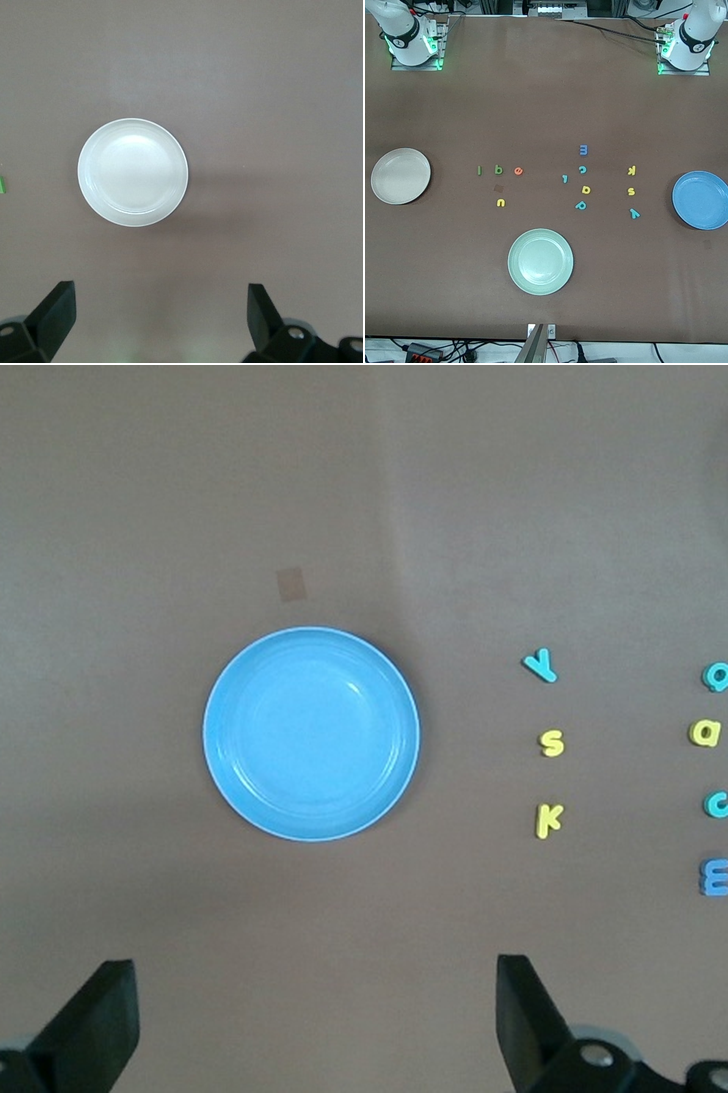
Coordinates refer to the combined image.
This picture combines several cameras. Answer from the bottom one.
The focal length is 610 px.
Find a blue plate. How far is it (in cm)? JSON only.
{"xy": [311, 733], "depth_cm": 57.4}
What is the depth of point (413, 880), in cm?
59.4
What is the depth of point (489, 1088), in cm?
61.5
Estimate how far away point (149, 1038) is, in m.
0.608
